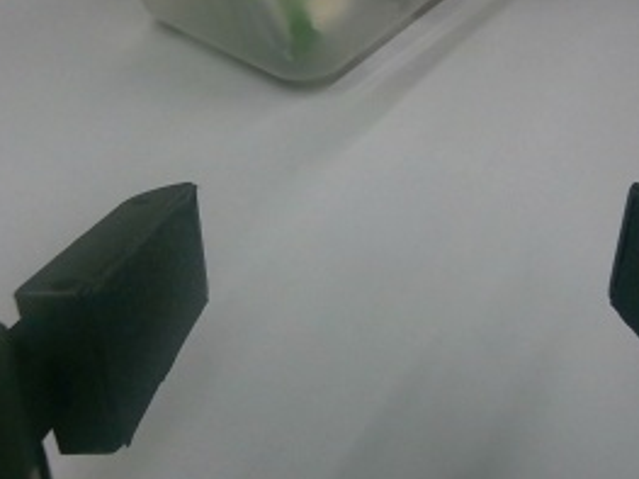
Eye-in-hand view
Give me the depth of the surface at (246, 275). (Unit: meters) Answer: About 0.179 metres
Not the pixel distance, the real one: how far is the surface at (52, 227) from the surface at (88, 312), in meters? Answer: About 0.153 metres
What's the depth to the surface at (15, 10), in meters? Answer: About 0.327 metres
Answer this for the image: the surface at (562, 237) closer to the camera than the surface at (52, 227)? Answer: Yes
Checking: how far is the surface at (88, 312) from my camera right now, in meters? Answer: About 0.071 metres
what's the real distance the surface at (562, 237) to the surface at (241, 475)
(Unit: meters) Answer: About 0.121 metres
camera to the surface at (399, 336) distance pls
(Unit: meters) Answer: About 0.155 metres
